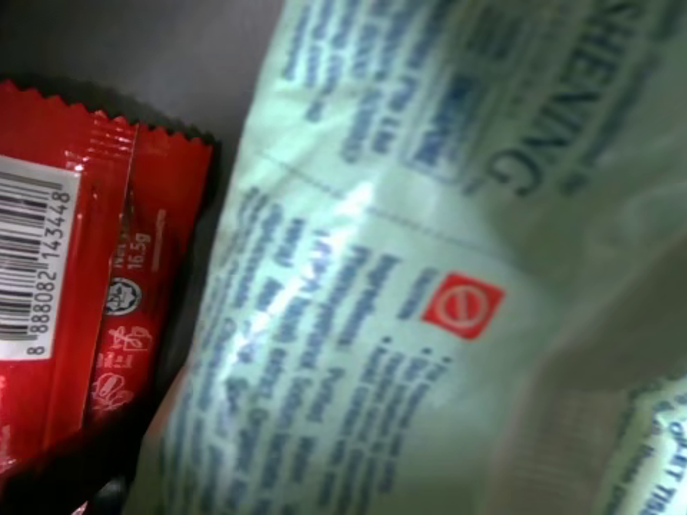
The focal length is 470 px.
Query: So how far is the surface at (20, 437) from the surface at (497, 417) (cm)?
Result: 8.4 cm
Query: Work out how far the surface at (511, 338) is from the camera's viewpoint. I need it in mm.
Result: 61 mm
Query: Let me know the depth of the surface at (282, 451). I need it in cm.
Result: 6.2 cm
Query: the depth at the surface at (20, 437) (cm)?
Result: 8.7 cm
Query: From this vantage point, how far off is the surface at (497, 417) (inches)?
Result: 2.4 in
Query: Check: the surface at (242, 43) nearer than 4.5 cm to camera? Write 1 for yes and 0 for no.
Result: 0
